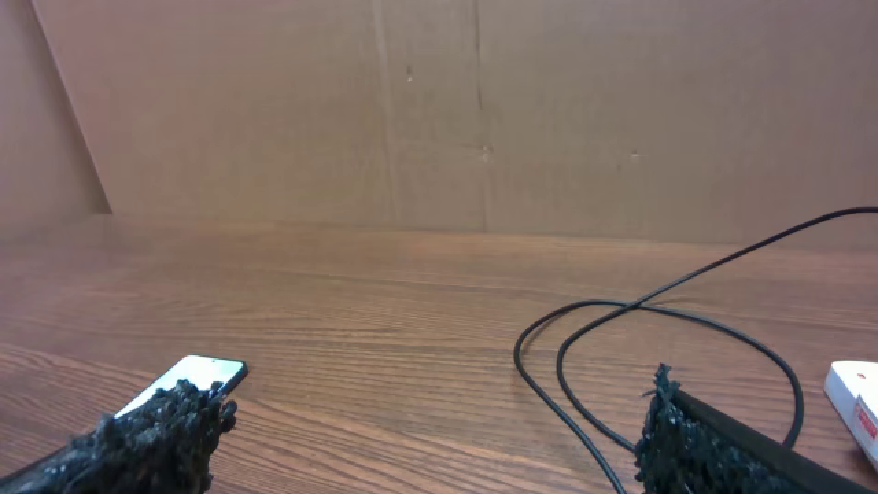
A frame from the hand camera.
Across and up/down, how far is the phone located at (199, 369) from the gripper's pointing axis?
In the gripper frame, pointing the fingers straight at the phone located at (199, 369) calls for a shift of 22.0 cm to the left and 20.4 cm down.
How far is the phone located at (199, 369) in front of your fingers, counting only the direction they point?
That'd be 25.1 cm.
